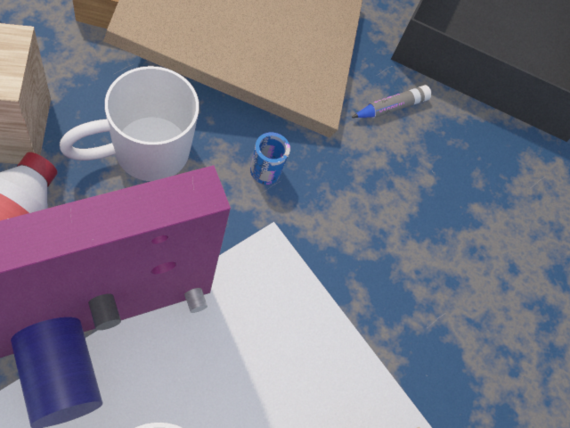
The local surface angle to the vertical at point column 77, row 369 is 51 deg.
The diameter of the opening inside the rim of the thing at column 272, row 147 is 23 millimetres.
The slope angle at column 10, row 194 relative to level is 12 deg.
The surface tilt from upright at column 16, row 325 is 0 deg.
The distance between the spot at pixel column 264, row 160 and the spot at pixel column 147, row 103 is 122 millimetres.
